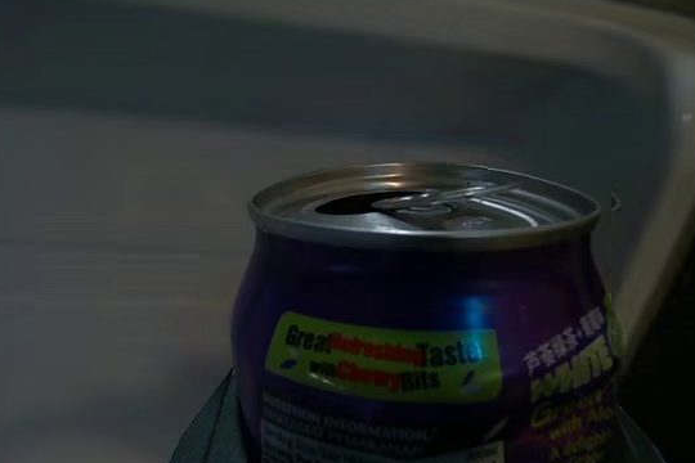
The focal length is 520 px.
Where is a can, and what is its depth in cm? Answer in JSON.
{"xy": [425, 356], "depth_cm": 5.6}
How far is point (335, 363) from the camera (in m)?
0.057
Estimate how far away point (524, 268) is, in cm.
6.1
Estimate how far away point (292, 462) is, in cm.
6.1
